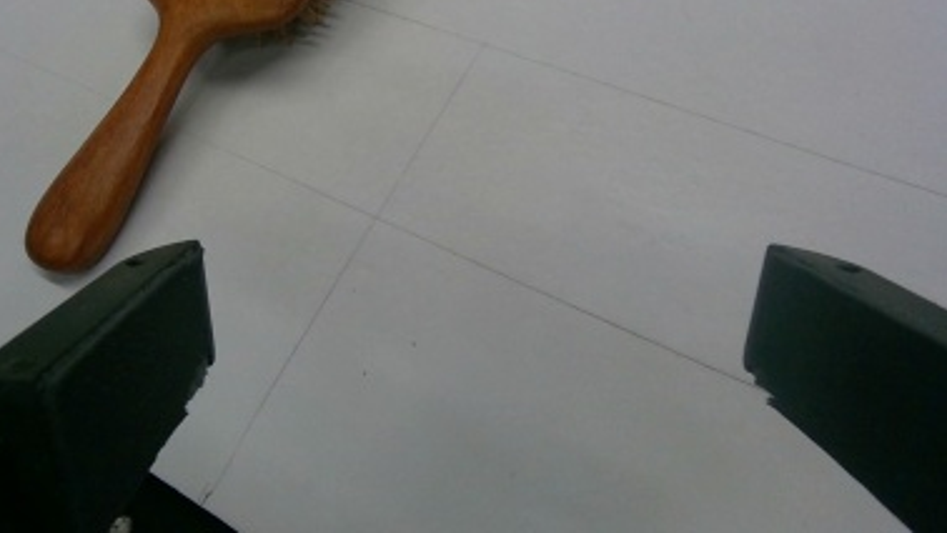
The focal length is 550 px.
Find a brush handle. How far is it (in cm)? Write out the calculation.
Position in the image: (83, 203)
Edge pixels: (52, 269), (172, 29)
Size in pixels = √((172 − 52)² + (269 − 29)²) = 268 px
Actual size ≈ 10.0 cm
Depth = focal length × actual size ÷ size in pixels = 550 × 10.0 ÷ 268 = 20.5 cm
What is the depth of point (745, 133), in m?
0.21
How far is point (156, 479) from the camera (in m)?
0.17
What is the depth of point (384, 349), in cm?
18.3
